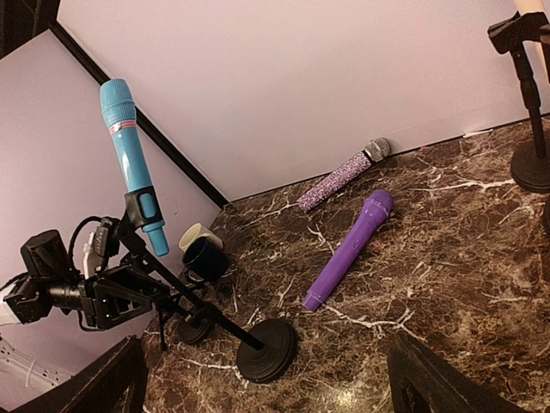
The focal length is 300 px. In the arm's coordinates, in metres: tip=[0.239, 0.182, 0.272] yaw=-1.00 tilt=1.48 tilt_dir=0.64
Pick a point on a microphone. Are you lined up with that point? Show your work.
Microphone: pixel (117, 102)
Going straight down, the gripper lands: below the image
Error right in the image ≈ -0.122 m
Error up in the image ≈ 0.271 m
Image right, in the arm's axes = (cos(yaw), sin(yaw)) = (cos(-1.00), sin(-1.00)) = (0.540, -0.841)
Image up, in the arm's axes = (-sin(yaw), cos(yaw)) = (0.841, 0.540)
Move = error right × image right + error up × image up = -0.122 × (0.540, -0.841) + 0.271 × (0.841, 0.540) = (0.162, 0.249) m
Goal = tip + move = (0.239, 0.182) + (0.162, 0.249) = (0.401, 0.431) m
Length of the move = √(0.162² + 0.249²) = 0.297 m
Lined up (within 0.02 m)? 0.297 ≥ 0.02, so no
